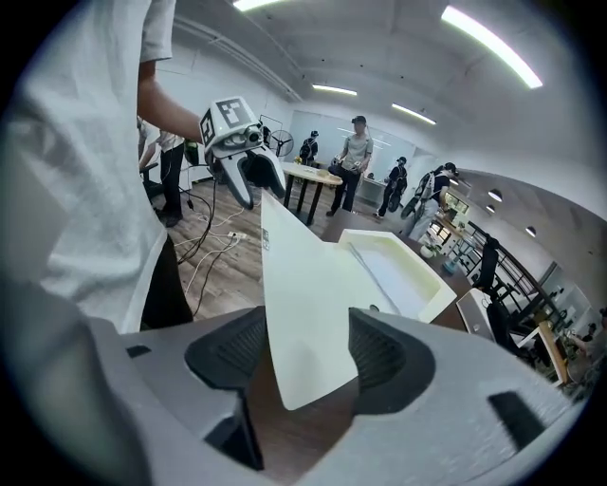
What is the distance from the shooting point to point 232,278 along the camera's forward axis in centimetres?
115.0

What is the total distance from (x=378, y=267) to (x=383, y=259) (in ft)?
0.177

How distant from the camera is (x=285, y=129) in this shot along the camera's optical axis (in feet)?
14.734

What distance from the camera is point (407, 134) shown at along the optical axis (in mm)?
3395

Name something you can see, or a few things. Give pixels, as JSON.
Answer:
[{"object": "lid", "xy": [304, 284]}]

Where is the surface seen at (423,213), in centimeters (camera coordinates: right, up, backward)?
(191.5, 40.9, -190.2)

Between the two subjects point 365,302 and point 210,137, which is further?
point 365,302

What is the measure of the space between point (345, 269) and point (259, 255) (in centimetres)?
122.6

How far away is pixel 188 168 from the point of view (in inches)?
84.39

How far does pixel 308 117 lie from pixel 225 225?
198.40 inches

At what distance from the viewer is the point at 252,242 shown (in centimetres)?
157.8

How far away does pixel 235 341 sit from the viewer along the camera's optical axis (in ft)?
0.214

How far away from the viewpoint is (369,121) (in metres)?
3.661

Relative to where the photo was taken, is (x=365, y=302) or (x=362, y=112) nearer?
(x=365, y=302)

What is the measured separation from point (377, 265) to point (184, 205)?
2.670m

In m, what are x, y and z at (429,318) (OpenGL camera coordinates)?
(0.252, -0.162, -0.213)

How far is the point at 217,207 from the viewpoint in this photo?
2025mm

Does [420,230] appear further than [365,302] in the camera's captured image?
Yes
